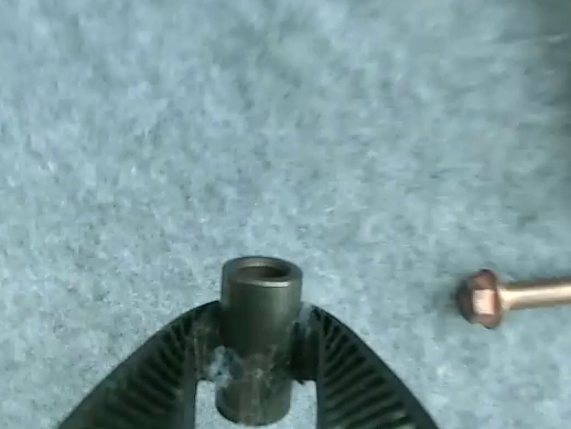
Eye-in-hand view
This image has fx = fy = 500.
estimated depth of the copper bolt at (539,293) (metres) ... 0.168
the dark upright sleeve at (260,289) distance to camera (metres) ... 0.107
distance from the dark upright sleeve at (260,289) to the copper bolt at (539,293) (metres) ... 0.110
sensor-to-surface at (492,302) distance (metres) ... 0.163
straight-line distance the surface at (246,239) to the surface at (492,302) (metres) ... 0.085
